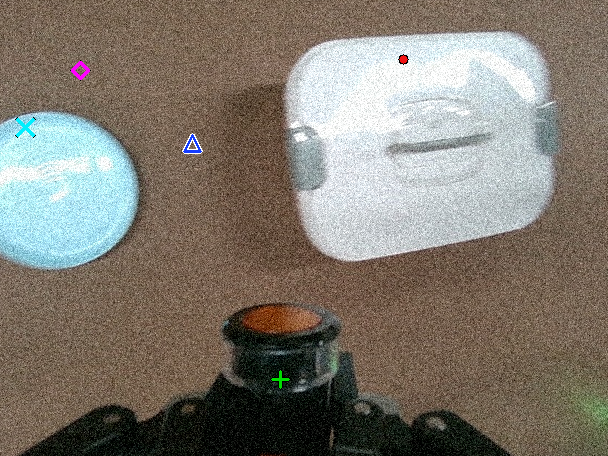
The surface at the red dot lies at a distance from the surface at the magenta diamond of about 0.39 meters.
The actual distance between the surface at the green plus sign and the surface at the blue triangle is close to 0.50 meters.
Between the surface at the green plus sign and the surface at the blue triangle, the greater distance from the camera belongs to the surface at the blue triangle.
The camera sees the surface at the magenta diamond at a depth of 0.52 meters.
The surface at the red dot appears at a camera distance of 0.46 meters.
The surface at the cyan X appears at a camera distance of 0.51 meters.
